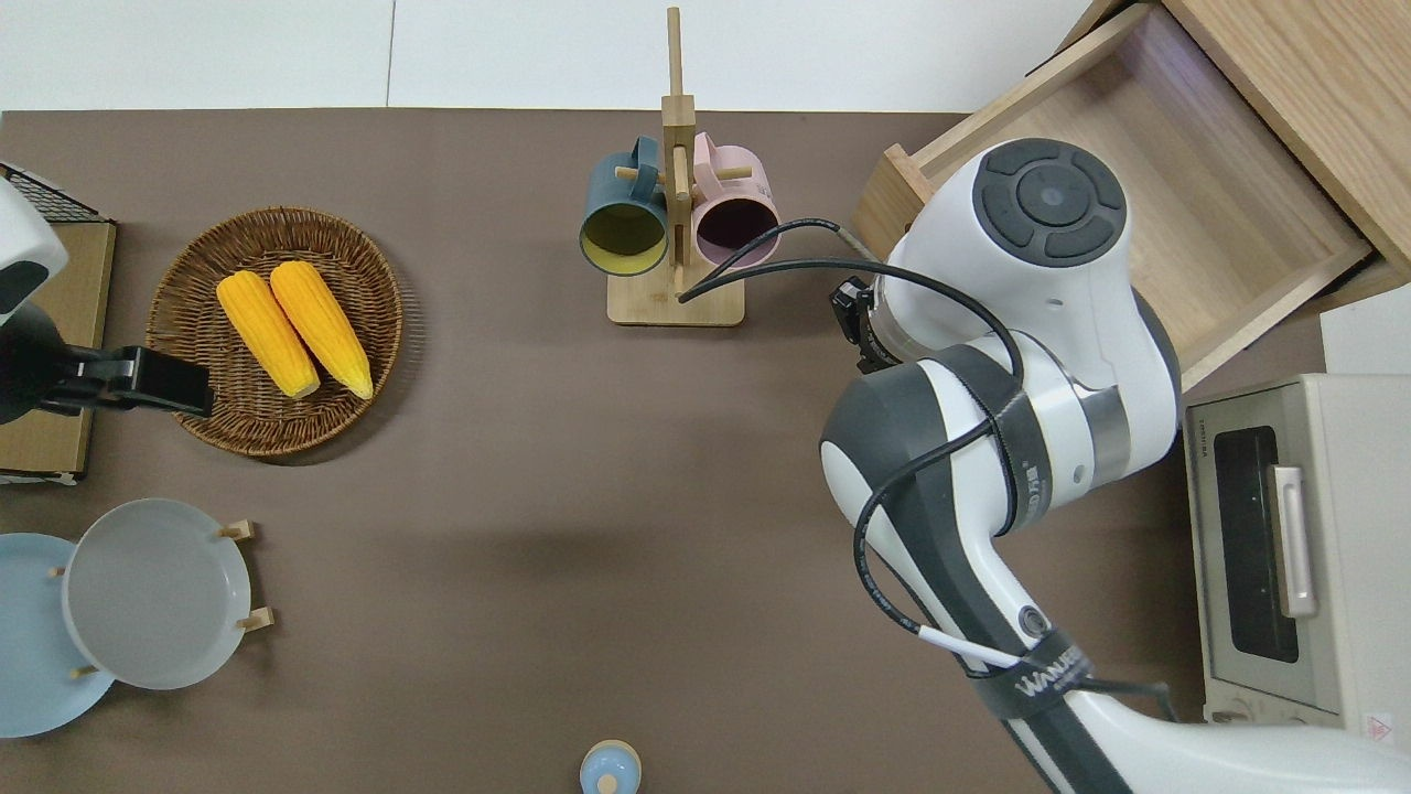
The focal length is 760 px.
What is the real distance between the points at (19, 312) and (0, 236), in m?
0.066
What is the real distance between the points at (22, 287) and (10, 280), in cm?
0.7
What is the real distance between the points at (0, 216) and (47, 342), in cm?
8.4
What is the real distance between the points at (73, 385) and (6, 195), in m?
0.117
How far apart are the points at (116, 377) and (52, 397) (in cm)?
3.9
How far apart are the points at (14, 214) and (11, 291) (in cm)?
3.5
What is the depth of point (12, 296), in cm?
35.6
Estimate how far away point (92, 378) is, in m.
0.436
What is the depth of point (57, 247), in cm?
35.9
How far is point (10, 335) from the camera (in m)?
0.385
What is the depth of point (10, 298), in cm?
35.6
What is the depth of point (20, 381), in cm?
39.4
